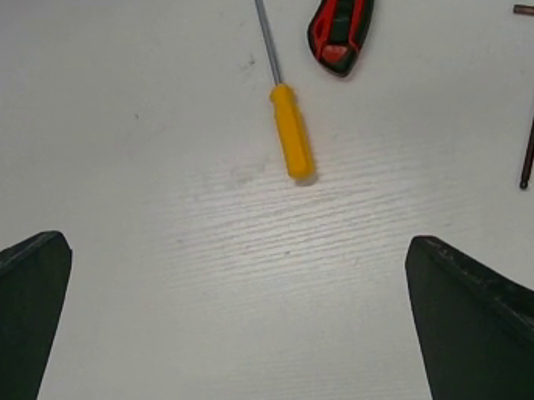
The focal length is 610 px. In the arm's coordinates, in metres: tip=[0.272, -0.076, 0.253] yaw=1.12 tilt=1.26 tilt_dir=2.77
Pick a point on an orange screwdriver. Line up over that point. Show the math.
Orange screwdriver: pixel (288, 106)
Where the gripper would land: (343, 344)
Error right in the picture: about -0.028 m
Error up in the picture: about 0.155 m
Picture right, in the arm's axes = (cos(yaw), sin(yaw)) = (cos(1.12), sin(1.12)) = (0.436, 0.900)
Picture up, in the arm's axes = (-sin(yaw), cos(yaw)) = (-0.900, 0.436)
Move = error right * picture right + error up * picture up = -0.028 * (0.436, 0.900) + 0.155 * (-0.900, 0.436) = (-0.152, 0.042) m
Goal = tip + move = (0.272, -0.076) + (-0.152, 0.042) = (0.120, -0.034) m
Distance to move = sqrt((-0.152)^2 + 0.042^2) = 0.158 m
Lined up already (within 0.02 m)? 0.158 >= 0.02, so no
